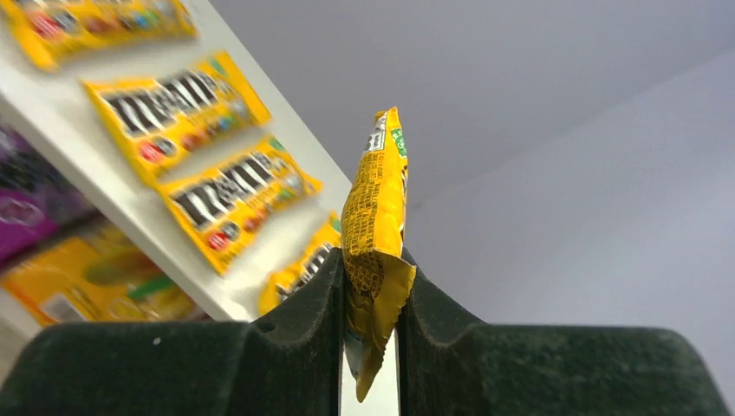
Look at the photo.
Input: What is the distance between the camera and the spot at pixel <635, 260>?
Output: Approx. 43.6cm
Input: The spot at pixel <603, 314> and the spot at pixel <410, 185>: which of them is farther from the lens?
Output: The spot at pixel <410, 185>
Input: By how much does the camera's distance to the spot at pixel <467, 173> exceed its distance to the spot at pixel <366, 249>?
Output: Approx. 58.0cm
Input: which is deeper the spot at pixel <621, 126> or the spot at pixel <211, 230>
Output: The spot at pixel <621, 126>
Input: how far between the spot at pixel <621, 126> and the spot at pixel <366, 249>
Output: Approx. 60.5cm
